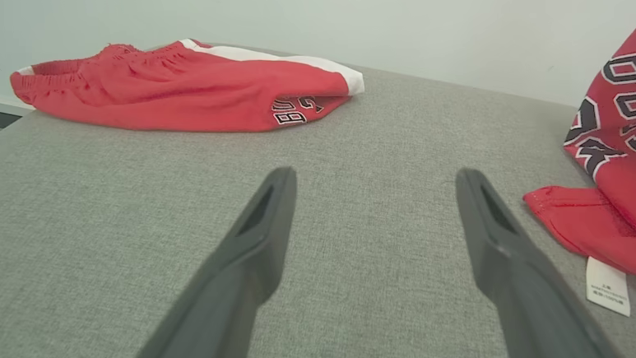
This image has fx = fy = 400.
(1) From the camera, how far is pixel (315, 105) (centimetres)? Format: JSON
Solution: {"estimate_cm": 36.1}
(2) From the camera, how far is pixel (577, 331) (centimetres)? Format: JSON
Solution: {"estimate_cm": 6.0}
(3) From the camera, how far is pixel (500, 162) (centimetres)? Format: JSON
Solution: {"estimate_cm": 32.3}
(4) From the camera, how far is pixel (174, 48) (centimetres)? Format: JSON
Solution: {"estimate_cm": 43.6}
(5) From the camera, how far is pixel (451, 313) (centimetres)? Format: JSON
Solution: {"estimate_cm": 21.7}
